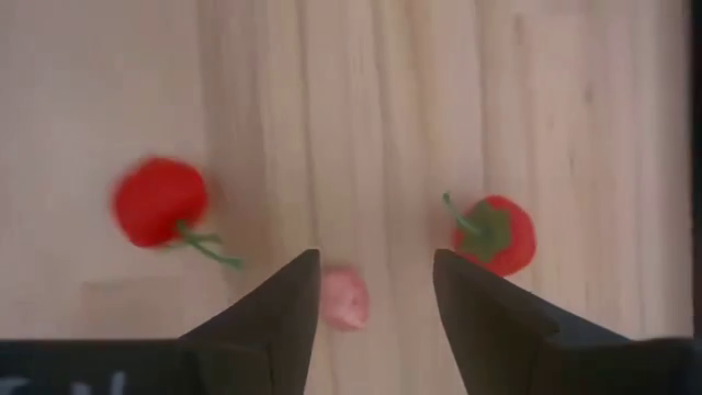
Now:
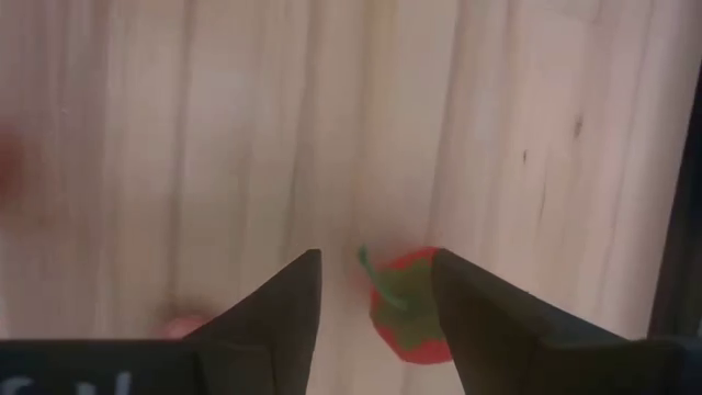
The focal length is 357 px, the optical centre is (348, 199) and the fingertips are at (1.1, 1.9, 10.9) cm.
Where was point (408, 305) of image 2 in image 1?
[484, 235]
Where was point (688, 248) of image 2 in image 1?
out of view
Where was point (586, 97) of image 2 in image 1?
[591, 72]
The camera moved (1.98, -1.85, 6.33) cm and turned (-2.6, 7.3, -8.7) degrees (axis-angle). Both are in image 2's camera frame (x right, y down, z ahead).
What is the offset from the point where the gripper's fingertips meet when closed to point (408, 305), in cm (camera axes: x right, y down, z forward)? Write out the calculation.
In image 1: (484, 235)
Lens distortion: small
With the camera's turn undone = (484, 235) rotated by (2.6, -7.3, 8.7) degrees = (428, 234)
Shift in y = 234 - 305 = -71 px
Pixels from centre = 234 - 199 = 35 px
Depth = (focal length * move down - pixels from centre * move ahead) / shift = (357 * (-1.85) - 35 * 6.33) / (-71) = (-660.45 - 221.55) / (-71) = -882 / (-71) = 12.4 cm
Right of the camera = (x - centre x) * depth / focal length = (408 - 348) * 12.4 / 357 = 2.1 cm
Down from the camera = (y - centre y) * depth / focal length = (305 - 199) * 12.4 / 357 = 3.7 cm
Offset = (right, down, depth) - fingertips = (2.1, 3.7, 12.4) - (1.1, 1.9, 10.9) = (1.0, 1.8, 1.5) cm
Between the fingers? no
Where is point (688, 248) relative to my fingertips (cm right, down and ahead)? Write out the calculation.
In image 1: out of view, so can't triangulate
Depth by eye ≈ 17.4 cm
Right of the camera ≈ 16.8 cm
Down from the camera ≈ 2.4 cm
Offset = (right, down, depth) - fingertips = (16.8, 2.4, 17.4) - (1.1, 1.9, 10.9) = (15.7, 0.5, 6.5) cm
Between the fingers? no
